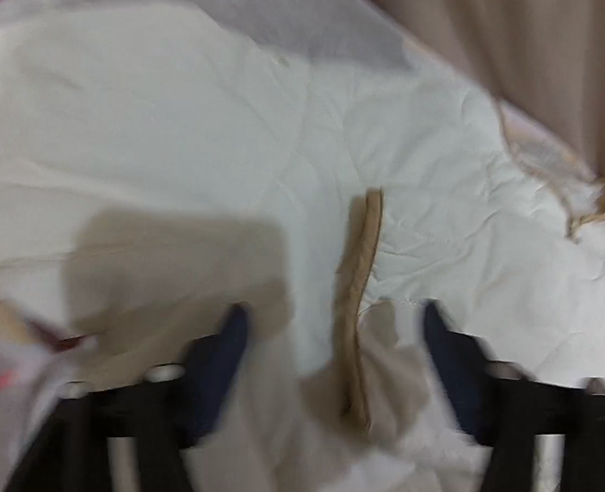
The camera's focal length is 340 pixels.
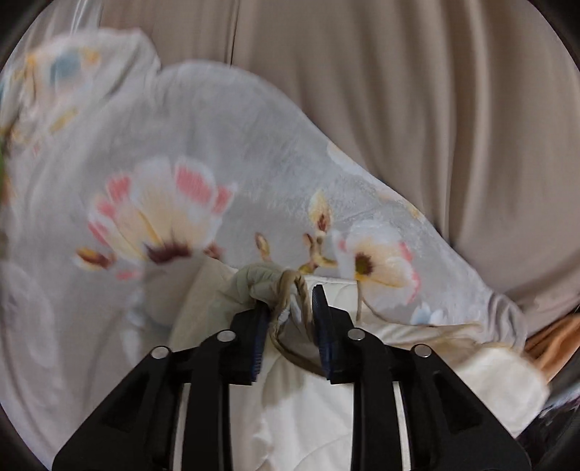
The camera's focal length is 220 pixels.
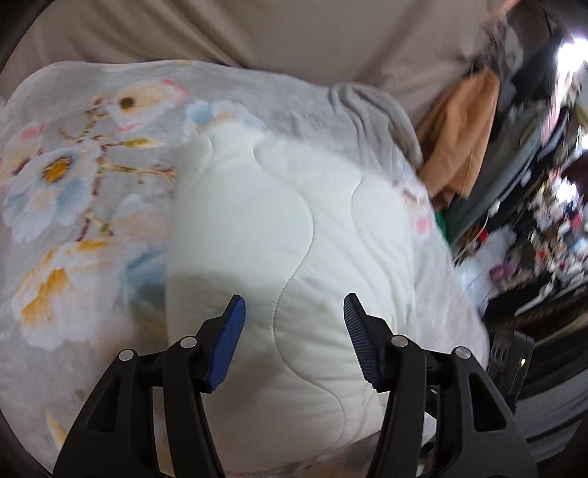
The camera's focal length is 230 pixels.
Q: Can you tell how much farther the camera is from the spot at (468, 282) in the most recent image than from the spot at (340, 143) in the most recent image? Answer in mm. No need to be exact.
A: 1451
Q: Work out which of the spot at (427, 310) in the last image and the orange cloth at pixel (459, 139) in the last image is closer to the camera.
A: spot at (427, 310) in the last image
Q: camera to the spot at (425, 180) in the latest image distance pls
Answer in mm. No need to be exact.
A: 640
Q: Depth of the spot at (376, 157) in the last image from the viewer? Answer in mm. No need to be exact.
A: 531
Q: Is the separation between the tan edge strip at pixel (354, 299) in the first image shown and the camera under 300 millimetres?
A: Yes
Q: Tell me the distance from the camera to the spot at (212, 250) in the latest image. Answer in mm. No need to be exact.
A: 144
